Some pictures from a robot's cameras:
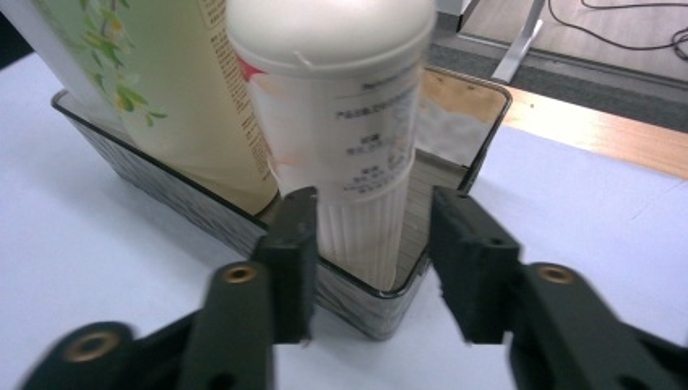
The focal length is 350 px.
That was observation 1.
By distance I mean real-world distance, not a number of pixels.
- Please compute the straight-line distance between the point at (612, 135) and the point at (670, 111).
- 1.237 m.
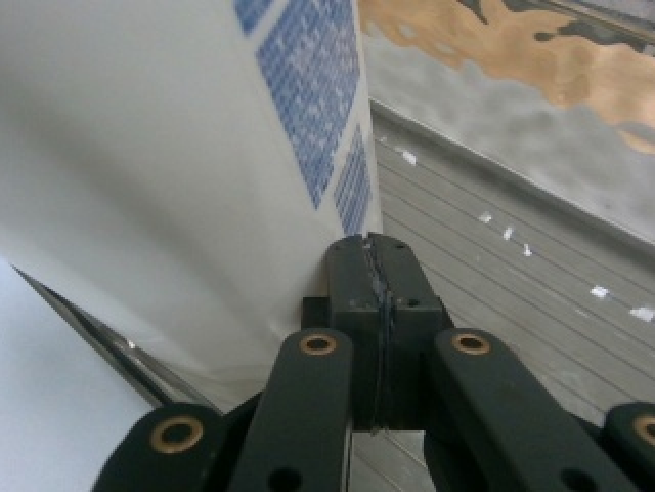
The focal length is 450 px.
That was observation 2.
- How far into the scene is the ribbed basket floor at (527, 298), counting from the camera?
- 0.167 m.
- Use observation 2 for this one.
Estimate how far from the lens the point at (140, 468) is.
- 0.051 m.
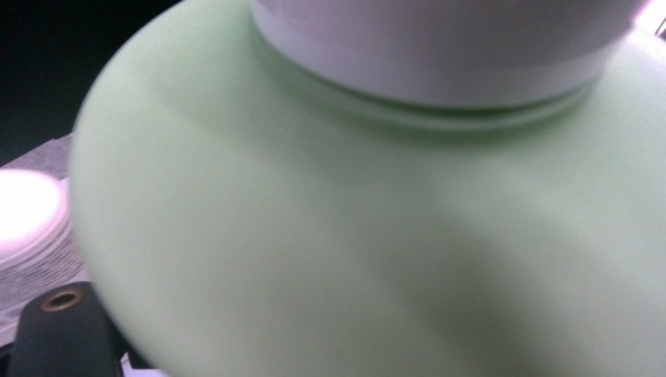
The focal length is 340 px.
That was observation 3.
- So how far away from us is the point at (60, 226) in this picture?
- 0.167 m.
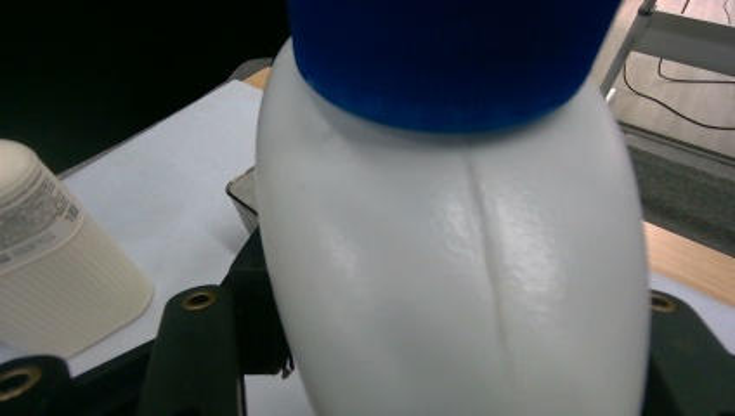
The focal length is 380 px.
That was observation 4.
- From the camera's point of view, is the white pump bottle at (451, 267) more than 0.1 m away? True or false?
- False.
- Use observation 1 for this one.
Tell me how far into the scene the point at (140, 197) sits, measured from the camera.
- 0.277 m.
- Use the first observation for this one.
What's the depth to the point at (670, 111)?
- 1.175 m.
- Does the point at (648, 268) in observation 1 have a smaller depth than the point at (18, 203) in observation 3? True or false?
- False.
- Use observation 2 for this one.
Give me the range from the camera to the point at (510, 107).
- 0.171 m.
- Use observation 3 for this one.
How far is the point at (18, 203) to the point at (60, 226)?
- 0.021 m.
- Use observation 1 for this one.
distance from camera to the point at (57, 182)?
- 0.293 m.
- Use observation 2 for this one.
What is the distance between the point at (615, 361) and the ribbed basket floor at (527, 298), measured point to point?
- 0.035 m.
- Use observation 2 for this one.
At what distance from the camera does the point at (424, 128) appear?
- 0.209 m.
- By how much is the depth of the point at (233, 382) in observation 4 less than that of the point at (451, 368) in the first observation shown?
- 0.135 m.
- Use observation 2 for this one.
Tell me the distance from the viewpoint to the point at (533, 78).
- 0.155 m.
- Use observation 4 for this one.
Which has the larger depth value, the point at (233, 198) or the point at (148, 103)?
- The point at (148, 103).
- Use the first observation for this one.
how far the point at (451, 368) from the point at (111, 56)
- 0.222 m.
